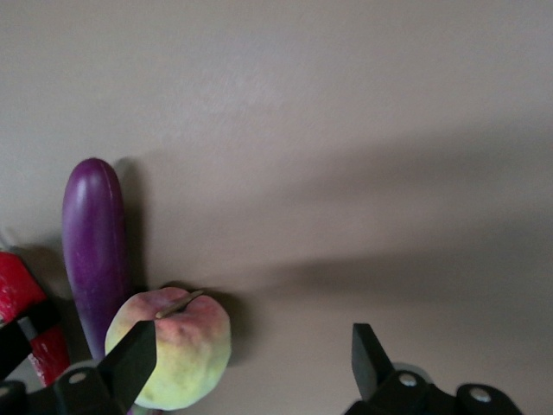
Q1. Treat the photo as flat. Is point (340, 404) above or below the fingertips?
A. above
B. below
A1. B.

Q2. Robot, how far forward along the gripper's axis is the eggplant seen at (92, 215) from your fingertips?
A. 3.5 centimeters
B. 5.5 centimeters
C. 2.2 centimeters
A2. B.

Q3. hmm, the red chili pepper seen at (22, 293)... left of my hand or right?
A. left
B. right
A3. A.

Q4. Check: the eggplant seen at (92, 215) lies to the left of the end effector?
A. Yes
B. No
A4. A.

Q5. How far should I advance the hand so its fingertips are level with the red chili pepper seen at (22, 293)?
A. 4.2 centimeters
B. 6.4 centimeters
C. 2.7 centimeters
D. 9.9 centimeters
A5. D.

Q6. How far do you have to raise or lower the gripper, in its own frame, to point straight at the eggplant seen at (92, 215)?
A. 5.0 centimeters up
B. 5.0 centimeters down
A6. A.

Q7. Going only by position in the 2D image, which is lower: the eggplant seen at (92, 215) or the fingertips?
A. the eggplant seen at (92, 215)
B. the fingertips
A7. B.

